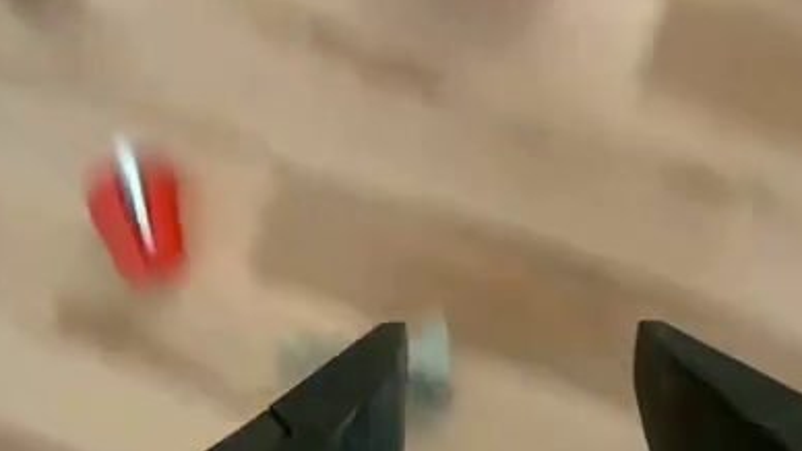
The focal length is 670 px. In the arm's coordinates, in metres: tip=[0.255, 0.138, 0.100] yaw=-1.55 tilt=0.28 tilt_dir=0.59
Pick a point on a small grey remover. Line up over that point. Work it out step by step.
Small grey remover: at (424, 356)
Where the gripper would land: (553, 247)
Error right in the image ≈ -0.042 m
Error up in the image ≈ -0.039 m
Image right, in the arm's axes = (cos(yaw), sin(yaw)) = (cos(-1.55), sin(-1.55)) = (0.021, -1.000)
Image up, in the arm's axes = (-sin(yaw), cos(yaw)) = (1.000, 0.021)
Move = error right * image right + error up * image up = -0.042 * (0.021, -1.000) + (-0.039) * (1.000, 0.021) = (-0.040, 0.041) m
Goal = tip + move = (0.255, 0.138) + (-0.040, 0.041) = (0.215, 0.179) m
Length of the move = sqrt((-0.040)^2 + 0.041^2) = 0.057 m
Lined up already (within 0.02 m)? 0.057 >= 0.02, so no
